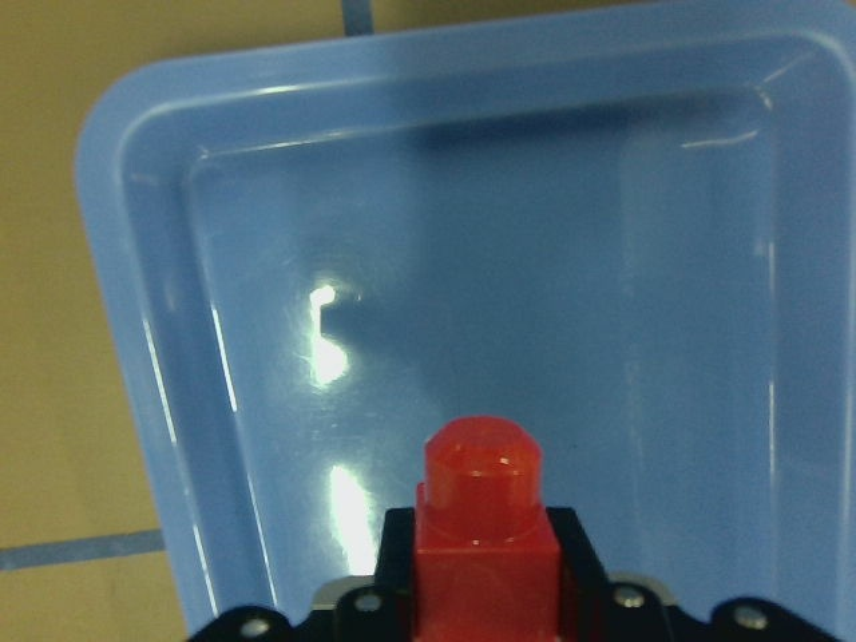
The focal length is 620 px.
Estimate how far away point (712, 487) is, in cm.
26.0
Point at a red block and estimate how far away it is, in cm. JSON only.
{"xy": [488, 562], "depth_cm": 13.2}
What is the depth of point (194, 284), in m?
0.23
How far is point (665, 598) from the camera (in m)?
0.12
